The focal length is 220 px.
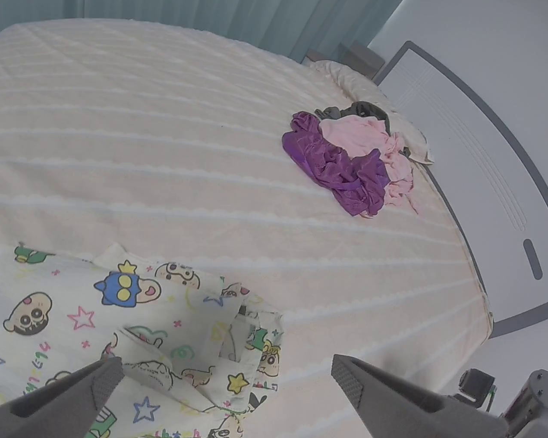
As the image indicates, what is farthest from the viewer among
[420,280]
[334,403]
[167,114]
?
[420,280]

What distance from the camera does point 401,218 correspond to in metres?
0.623

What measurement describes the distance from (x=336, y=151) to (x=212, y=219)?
357 millimetres

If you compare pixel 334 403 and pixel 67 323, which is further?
pixel 334 403

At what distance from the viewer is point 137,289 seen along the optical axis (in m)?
0.175

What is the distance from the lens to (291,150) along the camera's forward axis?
48.9 centimetres

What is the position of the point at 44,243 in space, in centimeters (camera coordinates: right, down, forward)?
(-26.2, 1.9, 17.3)

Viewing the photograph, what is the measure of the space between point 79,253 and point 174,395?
0.621 feet

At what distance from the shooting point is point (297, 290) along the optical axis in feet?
1.031

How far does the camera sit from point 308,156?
49.1cm

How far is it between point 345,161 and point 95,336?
1.793ft

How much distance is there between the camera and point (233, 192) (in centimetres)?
35.4

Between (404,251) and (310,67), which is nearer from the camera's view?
(404,251)

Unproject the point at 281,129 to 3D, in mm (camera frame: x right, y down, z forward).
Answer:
(22, -217, 543)

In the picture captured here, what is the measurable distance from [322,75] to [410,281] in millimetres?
1067

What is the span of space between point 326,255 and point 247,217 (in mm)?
149

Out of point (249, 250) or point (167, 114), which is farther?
point (167, 114)

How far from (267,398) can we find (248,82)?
2.470 ft

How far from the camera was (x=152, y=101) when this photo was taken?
1.301ft

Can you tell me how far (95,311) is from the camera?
0.491 ft

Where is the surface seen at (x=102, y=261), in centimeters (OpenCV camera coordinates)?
(-18.3, 4.1, 19.2)

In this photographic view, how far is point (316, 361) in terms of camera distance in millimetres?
269

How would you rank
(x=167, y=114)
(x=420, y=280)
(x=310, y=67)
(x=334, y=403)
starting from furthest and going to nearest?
1. (x=310, y=67)
2. (x=420, y=280)
3. (x=167, y=114)
4. (x=334, y=403)
